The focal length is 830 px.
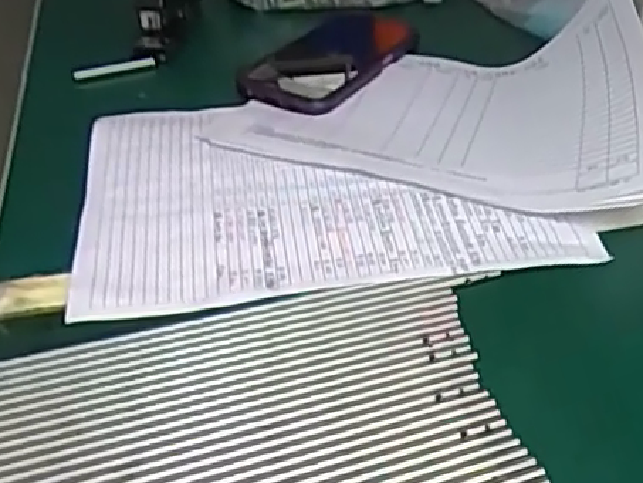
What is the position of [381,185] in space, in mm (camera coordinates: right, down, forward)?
(38, -35, 521)

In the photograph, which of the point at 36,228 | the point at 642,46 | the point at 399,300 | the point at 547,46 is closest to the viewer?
the point at 399,300

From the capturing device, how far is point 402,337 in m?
0.42

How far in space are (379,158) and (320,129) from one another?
0.191 feet

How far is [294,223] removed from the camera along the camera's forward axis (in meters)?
0.49

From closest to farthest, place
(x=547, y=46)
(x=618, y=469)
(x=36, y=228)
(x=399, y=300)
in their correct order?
(x=618, y=469)
(x=399, y=300)
(x=547, y=46)
(x=36, y=228)

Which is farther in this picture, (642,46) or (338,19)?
(338,19)

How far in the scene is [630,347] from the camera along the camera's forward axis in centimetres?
40.5

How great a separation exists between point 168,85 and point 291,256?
0.888 ft

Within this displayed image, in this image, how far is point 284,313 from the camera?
43.6cm

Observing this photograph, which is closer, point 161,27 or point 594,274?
point 594,274

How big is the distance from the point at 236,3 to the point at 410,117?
0.850 feet

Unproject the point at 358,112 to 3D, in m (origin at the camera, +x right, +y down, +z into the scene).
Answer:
(0.028, -0.095, 0.612)

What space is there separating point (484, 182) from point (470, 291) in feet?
0.35

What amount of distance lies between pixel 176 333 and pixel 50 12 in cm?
49.8

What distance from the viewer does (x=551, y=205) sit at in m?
0.50

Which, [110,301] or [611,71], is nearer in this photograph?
[110,301]

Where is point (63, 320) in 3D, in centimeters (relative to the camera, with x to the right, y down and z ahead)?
(-12.4, 3.8, 43.8)

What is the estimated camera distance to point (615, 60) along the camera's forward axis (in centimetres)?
56.8

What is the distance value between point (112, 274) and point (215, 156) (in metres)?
0.11

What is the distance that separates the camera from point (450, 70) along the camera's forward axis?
68.5 cm

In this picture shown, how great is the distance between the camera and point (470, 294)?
0.45 metres

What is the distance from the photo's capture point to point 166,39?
27.55 inches
